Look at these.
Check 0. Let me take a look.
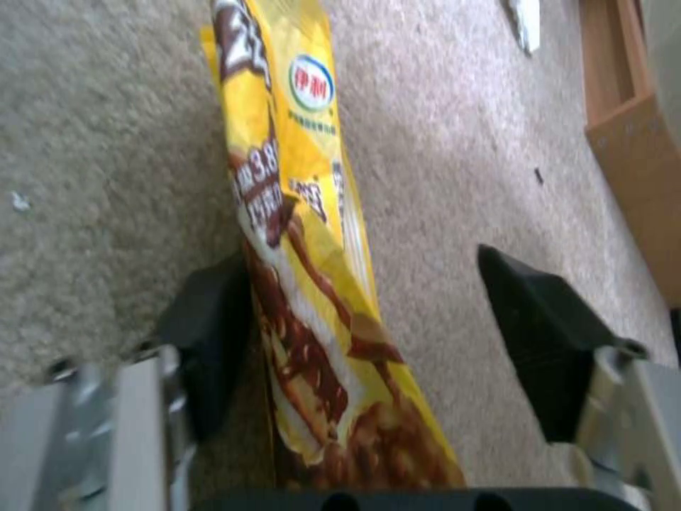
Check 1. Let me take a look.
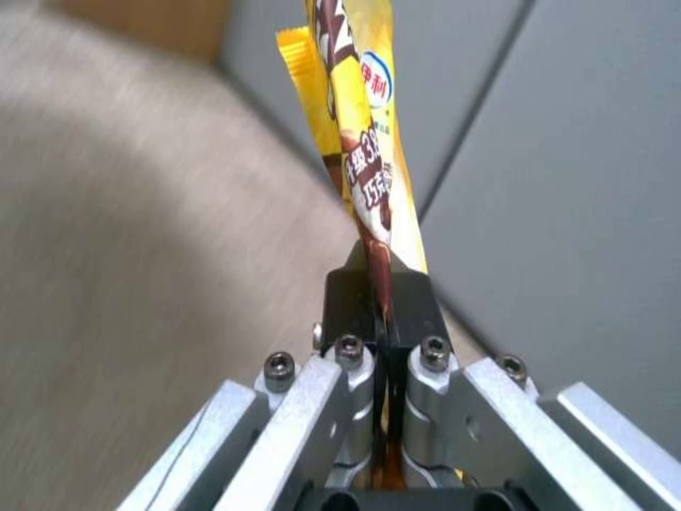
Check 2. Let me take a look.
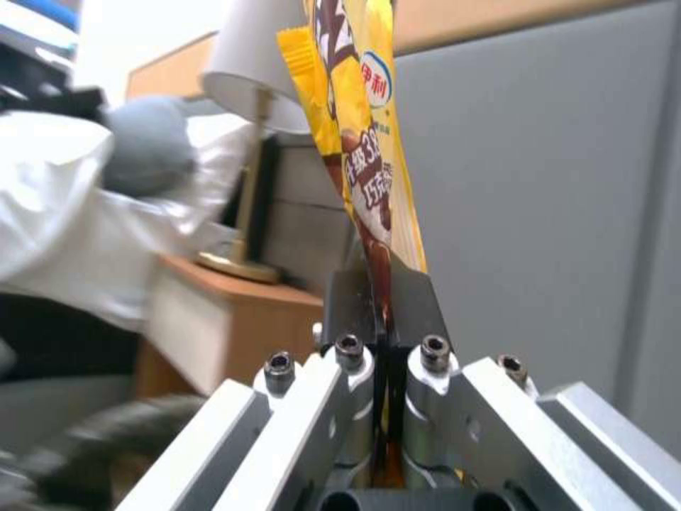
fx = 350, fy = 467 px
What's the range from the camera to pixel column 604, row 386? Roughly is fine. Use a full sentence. Pixel column 604, row 386 sits 39 cm from the camera.
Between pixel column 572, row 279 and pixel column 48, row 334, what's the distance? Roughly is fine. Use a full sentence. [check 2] Pixel column 48, row 334 lies at a distance from pixel column 572, row 279 of about 96 cm.
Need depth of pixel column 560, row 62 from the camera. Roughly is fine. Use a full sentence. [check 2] The depth at pixel column 560, row 62 is 44 cm.
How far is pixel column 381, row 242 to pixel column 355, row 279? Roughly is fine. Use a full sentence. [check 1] The direct distance between pixel column 381, row 242 and pixel column 355, row 279 works out to 2 cm.
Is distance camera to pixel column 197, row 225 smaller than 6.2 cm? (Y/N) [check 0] N
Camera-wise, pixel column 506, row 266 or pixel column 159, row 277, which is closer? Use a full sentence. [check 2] Of pixel column 159, row 277 and pixel column 506, row 266, the one nearer the lens is pixel column 506, row 266.
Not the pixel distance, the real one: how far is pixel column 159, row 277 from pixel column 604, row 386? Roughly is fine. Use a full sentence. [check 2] Taking depth into account, pixel column 159, row 277 and pixel column 604, row 386 are 83 cm apart.
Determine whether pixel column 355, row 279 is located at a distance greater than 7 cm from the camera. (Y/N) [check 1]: Y
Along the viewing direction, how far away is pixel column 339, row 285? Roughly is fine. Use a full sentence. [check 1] The z-distance from the camera to pixel column 339, row 285 is 12 cm.
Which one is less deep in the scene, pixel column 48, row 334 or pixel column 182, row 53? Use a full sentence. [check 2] Of pixel column 48, row 334 and pixel column 182, row 53, the one in front from the camera's view is pixel column 48, row 334.
